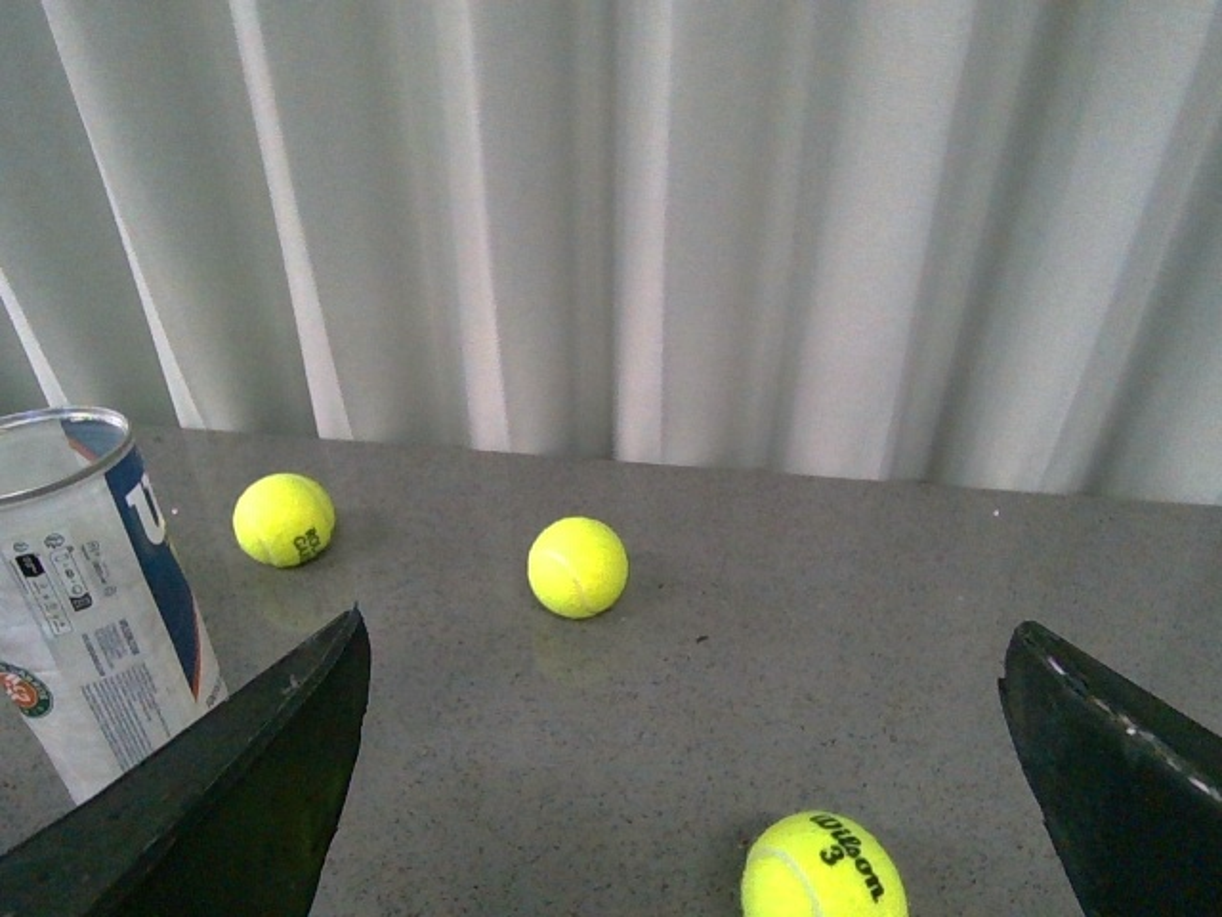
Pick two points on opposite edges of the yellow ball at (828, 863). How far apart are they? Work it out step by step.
Actual size: about 6.2 cm
Edges: (747, 863), (894, 863)
Size in the image = 894 - 747 = 147 px
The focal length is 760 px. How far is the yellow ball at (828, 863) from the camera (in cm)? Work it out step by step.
Distance from the camera = focal length * actual size / size in the image = 760 * 6.2 / 147 = 32.1 cm
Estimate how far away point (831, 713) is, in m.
0.46
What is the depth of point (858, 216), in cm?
58.8
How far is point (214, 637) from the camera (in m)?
0.51
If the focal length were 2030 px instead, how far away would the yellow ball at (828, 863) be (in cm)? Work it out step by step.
Distance from the camera = focal length * actual size / size in the image = 2030 * 6.2 / 147 = 85.6 cm
